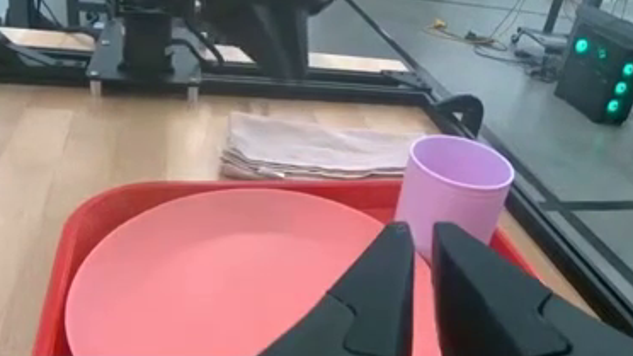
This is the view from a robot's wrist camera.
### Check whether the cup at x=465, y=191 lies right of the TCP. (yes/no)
Yes.

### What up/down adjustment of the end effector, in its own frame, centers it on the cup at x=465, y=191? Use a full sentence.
The gripper's vertical error to the cup at x=465, y=191, expressed in its own frame, is 10.9 cm down.

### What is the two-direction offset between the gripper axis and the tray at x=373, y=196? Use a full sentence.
Aligning the claw with the tray at x=373, y=196 in gripper coordinates takes 1.2 cm left and 15.9 cm down.

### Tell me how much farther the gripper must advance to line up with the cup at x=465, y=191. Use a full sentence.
The axial distance from the jaws to the cup at x=465, y=191 is 27.9 cm.

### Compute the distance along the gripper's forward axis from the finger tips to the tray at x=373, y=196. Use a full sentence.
The gripper's remaining advance to be level with the tray at x=373, y=196 is 38.1 cm.

